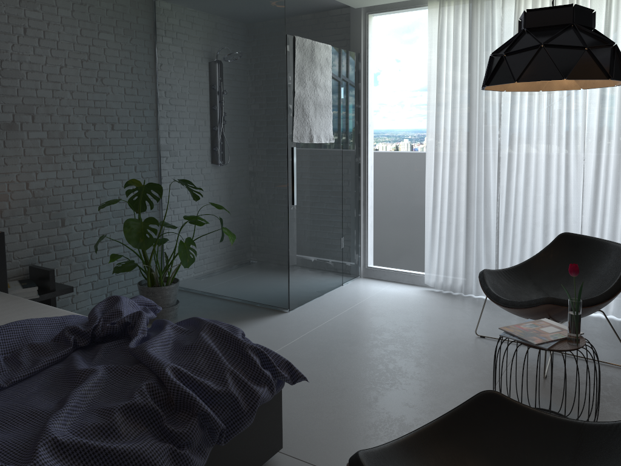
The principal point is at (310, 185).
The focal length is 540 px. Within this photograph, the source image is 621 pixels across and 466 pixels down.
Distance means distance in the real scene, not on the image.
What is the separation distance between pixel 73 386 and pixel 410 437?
113 cm

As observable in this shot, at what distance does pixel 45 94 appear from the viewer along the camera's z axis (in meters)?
3.87

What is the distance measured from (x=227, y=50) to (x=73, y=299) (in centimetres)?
228

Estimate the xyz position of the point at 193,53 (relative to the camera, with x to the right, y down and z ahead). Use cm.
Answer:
(-97, -110, 445)

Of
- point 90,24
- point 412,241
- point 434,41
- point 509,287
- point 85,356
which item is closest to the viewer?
point 85,356

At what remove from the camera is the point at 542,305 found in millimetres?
2951

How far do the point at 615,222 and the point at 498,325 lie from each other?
3.70 ft

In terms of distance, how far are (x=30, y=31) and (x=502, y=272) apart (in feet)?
12.0

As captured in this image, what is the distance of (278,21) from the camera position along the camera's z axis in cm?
397

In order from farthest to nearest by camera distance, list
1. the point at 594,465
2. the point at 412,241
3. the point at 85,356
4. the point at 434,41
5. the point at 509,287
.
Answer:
1. the point at 412,241
2. the point at 434,41
3. the point at 509,287
4. the point at 85,356
5. the point at 594,465

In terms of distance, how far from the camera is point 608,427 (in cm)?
159

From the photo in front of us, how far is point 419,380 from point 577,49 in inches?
74.4

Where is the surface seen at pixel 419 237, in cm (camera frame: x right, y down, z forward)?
(99, 47, 484)

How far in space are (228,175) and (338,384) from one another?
202 centimetres

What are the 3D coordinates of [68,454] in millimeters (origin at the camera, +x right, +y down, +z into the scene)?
(-635, 708, 1407)

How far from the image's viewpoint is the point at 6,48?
11.9 ft

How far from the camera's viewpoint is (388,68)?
4.87 m

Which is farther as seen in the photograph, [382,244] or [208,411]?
[382,244]

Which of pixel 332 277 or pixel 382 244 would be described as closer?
pixel 332 277

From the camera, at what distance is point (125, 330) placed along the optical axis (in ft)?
7.24

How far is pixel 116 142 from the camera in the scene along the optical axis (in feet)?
14.4

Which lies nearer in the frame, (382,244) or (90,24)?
(90,24)

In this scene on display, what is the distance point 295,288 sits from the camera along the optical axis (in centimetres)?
419
